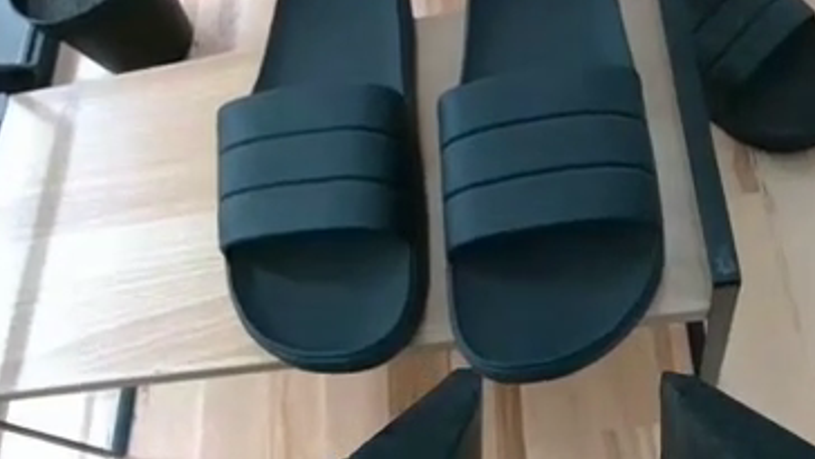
gripper advance to level with the black slide at x=319, y=160 - 0.214 metres.
the black slide at x=319, y=160 horizontal offset from tool tip - 0.095 metres to the left.
